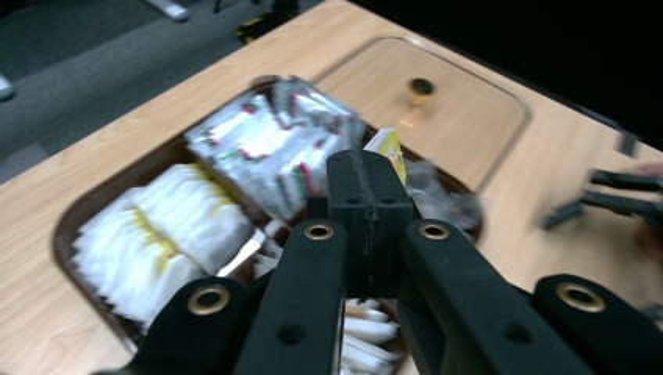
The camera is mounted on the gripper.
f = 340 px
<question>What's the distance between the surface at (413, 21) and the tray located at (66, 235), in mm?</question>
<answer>~589 mm</answer>
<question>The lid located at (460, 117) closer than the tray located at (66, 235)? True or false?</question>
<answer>false</answer>
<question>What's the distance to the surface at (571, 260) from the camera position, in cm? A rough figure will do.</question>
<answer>~33 cm</answer>
